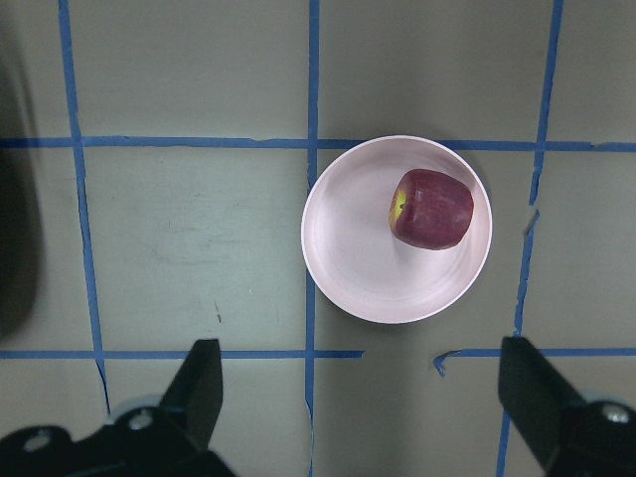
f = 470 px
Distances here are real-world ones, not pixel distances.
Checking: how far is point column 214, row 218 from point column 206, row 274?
64mm
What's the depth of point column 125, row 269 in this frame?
504mm
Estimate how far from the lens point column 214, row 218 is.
494mm
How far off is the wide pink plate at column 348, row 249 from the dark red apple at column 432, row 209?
117mm
